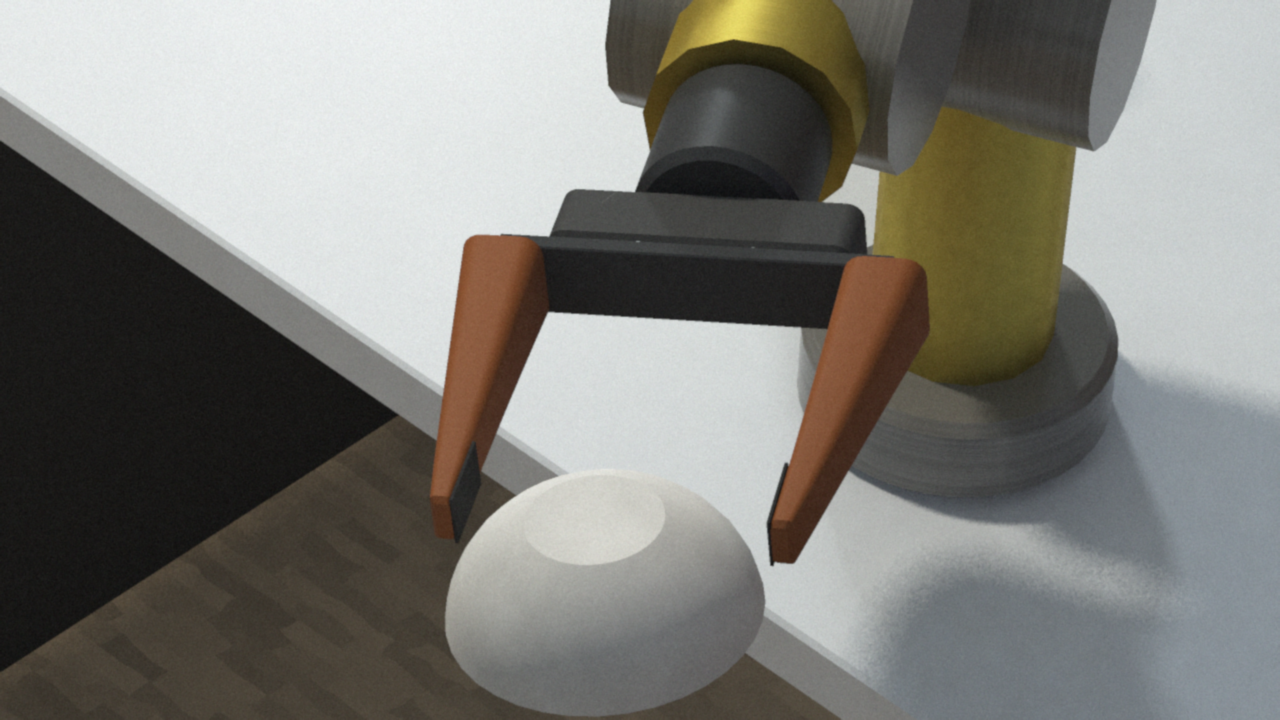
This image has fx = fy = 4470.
the bowl near <603, 595> distance from lens = 1.16 meters
distance pixel <412, 482> to pixel <439, 530> = 1.44 meters
pixel <981, 293> camera range = 1.53 meters
closer to viewer pixel <439, 530> vs pixel <1099, 303> = pixel <439, 530>
measured depth of pixel <805, 255> = 1.27 meters
